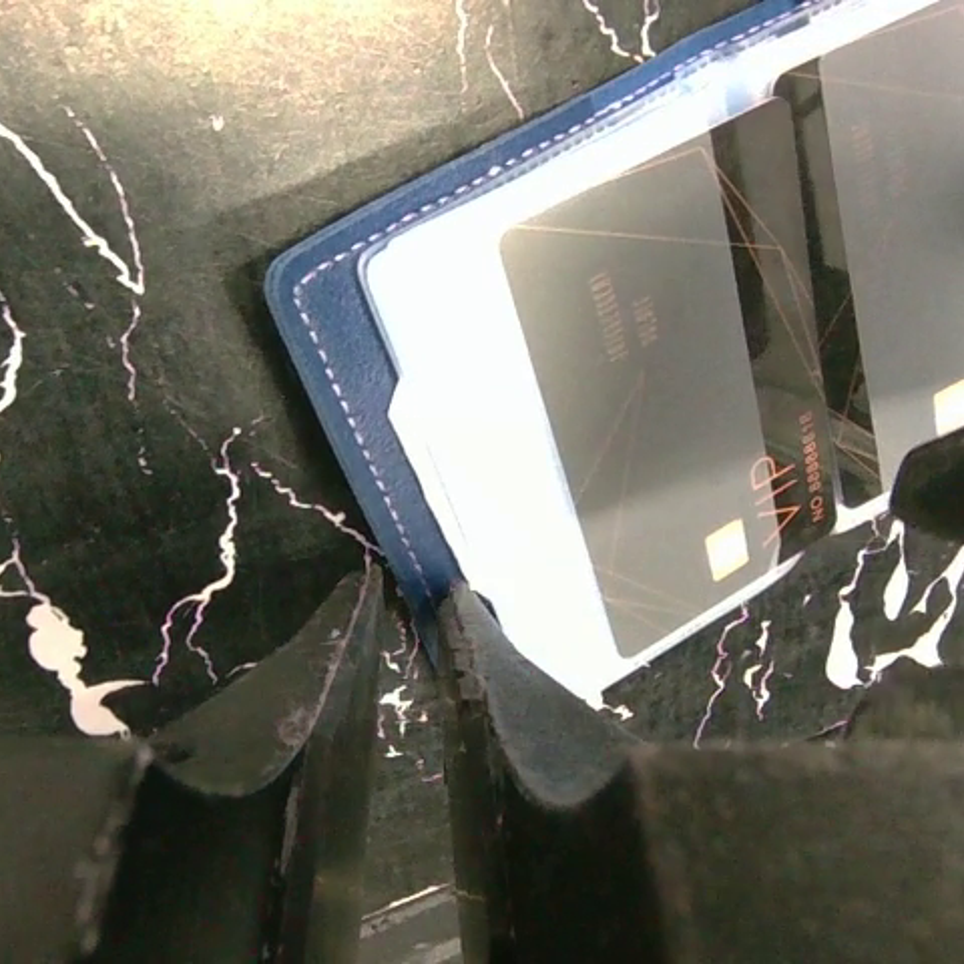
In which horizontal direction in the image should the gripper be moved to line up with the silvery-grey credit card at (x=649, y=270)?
right
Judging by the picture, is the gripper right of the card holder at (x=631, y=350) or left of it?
left
